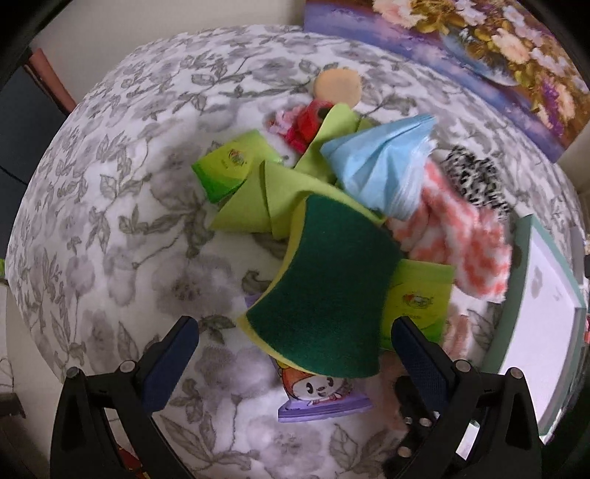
1. Farther one, the point at (309, 239) or the point at (101, 259)?
(A) the point at (101, 259) (B) the point at (309, 239)
(A)
2. Farther one, the point at (333, 177) or the point at (292, 291)?
(A) the point at (292, 291) (B) the point at (333, 177)
(B)
3. Farther one, the point at (459, 115) or the point at (297, 263)?
(A) the point at (459, 115) (B) the point at (297, 263)
(A)
